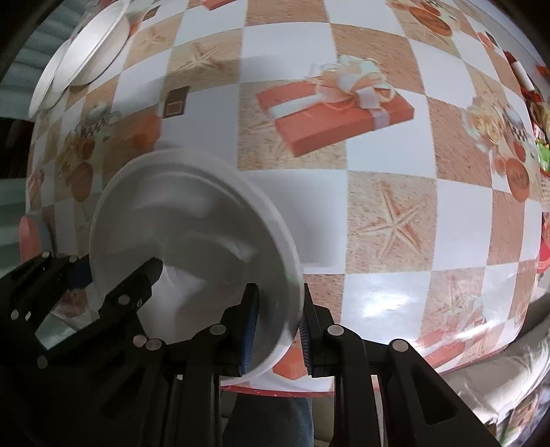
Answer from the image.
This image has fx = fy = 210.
Point to a bowl, then give the depth in mm. <193, 248>, 129 millimetres
How far back from the lens is pixel <383, 150> in mm? Reply in plain English. Roughly 123 millimetres from the viewpoint.
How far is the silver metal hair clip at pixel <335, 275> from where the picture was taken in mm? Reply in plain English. No silver metal hair clip in view, so I can't say.
